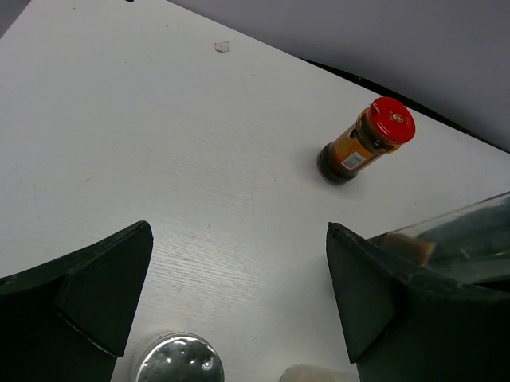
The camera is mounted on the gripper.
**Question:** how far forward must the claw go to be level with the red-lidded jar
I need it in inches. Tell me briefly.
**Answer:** Roughly 8.4 in ahead of the tips.

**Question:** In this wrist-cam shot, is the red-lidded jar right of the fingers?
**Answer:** Yes

